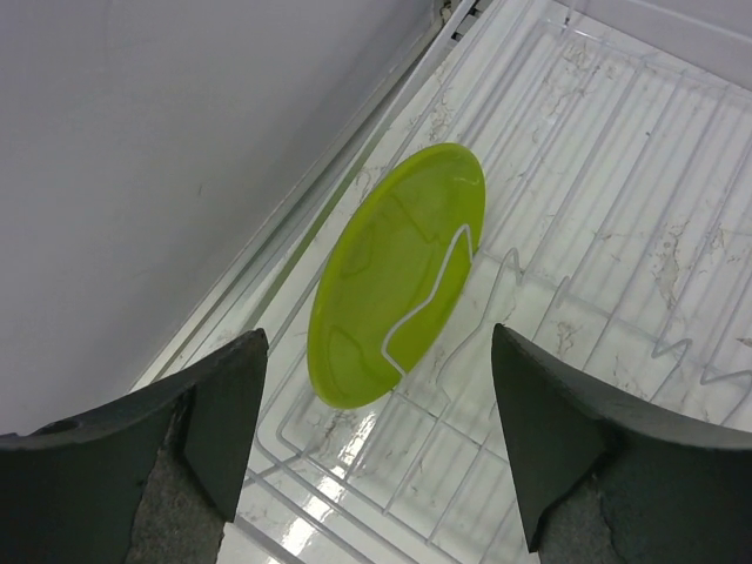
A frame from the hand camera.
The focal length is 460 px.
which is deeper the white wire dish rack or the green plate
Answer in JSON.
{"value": "white wire dish rack"}
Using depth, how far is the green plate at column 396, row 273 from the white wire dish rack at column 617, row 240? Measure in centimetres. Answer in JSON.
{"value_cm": 19.0}
